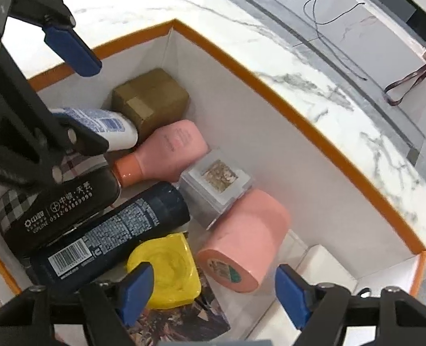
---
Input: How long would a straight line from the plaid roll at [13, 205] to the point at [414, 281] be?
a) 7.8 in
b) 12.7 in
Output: b) 12.7 in
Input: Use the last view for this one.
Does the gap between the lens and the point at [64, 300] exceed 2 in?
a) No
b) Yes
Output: b) Yes
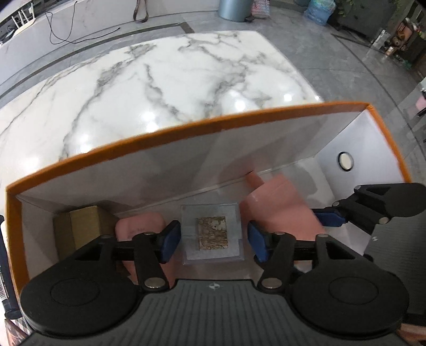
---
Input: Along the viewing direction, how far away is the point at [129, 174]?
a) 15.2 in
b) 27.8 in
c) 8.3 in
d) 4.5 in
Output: d) 4.5 in
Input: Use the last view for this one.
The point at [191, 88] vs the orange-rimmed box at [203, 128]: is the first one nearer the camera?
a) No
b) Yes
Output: a) No
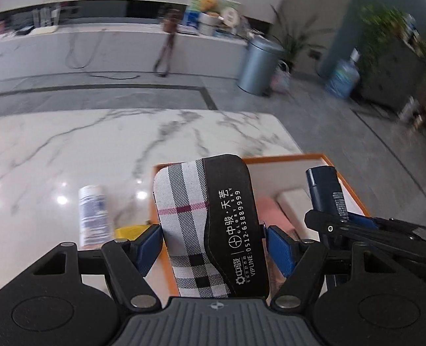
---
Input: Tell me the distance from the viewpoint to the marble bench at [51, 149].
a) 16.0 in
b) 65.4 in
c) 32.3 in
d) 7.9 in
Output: a) 16.0 in
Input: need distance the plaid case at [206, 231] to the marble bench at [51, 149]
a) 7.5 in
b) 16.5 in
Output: b) 16.5 in
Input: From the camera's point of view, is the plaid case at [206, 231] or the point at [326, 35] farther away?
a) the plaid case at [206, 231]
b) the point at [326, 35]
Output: b) the point at [326, 35]
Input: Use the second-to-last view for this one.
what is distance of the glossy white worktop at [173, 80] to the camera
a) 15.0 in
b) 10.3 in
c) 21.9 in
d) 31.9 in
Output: b) 10.3 in
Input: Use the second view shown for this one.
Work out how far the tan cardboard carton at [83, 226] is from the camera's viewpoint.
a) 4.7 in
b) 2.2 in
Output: a) 4.7 in
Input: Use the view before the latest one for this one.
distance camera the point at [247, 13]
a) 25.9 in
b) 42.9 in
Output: b) 42.9 in
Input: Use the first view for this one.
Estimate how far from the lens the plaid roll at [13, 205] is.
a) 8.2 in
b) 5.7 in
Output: a) 8.2 in
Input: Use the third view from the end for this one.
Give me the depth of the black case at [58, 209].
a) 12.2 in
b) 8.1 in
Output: b) 8.1 in
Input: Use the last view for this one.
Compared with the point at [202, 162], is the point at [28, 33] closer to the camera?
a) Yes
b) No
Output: b) No
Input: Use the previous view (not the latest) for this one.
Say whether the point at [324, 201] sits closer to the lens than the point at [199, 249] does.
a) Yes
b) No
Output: b) No
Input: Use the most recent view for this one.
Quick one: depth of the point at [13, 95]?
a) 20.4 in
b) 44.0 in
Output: b) 44.0 in
